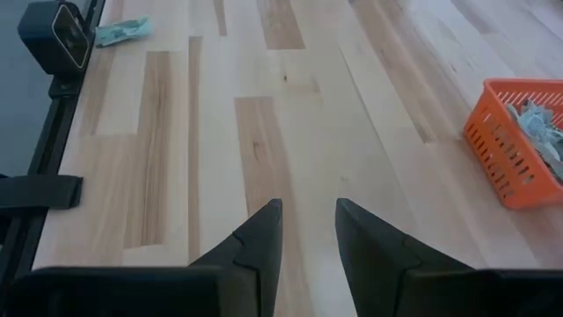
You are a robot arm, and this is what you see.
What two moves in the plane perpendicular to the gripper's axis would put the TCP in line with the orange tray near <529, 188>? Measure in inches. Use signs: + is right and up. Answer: (7.1, -1.6)
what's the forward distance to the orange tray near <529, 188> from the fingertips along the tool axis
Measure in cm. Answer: 10.2
